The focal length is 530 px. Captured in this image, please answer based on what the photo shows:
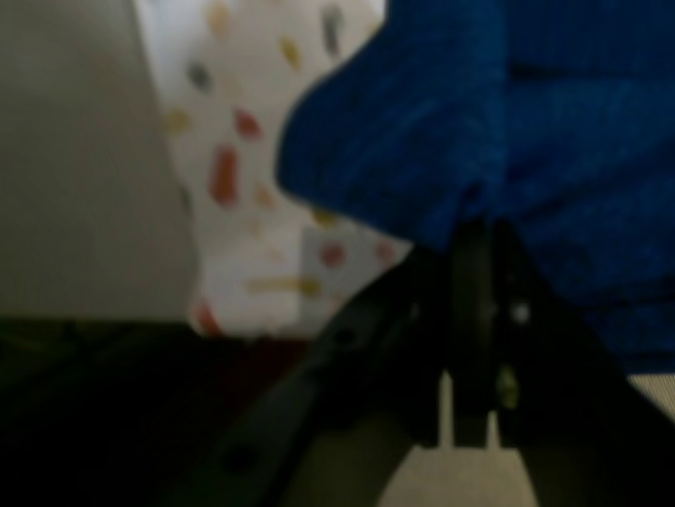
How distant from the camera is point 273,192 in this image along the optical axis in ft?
0.677

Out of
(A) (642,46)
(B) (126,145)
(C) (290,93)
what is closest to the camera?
(A) (642,46)

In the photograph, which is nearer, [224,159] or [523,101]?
[523,101]

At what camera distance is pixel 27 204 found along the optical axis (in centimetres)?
26.5

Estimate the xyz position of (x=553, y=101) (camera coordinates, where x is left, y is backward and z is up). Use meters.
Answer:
(-0.066, -0.157, 0.047)

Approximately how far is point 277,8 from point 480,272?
131 mm

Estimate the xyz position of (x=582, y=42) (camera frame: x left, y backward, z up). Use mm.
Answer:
(-75, -156, 66)

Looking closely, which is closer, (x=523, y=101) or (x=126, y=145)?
(x=523, y=101)

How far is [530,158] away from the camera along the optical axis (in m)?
0.160

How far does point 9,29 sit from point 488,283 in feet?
0.737

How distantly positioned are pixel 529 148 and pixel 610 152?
0.085 feet

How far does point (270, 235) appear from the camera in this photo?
0.209 meters

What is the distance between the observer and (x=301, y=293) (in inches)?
7.89

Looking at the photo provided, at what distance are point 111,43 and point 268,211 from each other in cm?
8.4

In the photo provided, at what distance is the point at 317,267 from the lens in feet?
0.657

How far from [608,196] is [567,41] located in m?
0.050

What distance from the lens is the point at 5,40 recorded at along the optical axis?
0.791 ft

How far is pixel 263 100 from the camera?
7.76 inches

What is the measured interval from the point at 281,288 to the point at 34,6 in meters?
0.139

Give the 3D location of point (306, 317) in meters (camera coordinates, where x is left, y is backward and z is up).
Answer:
(0.010, -0.198, -0.023)

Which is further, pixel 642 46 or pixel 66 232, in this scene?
pixel 66 232

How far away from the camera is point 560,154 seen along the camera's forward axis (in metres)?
0.158

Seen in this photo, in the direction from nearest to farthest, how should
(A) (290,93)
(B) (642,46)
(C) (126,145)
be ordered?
(B) (642,46) → (A) (290,93) → (C) (126,145)
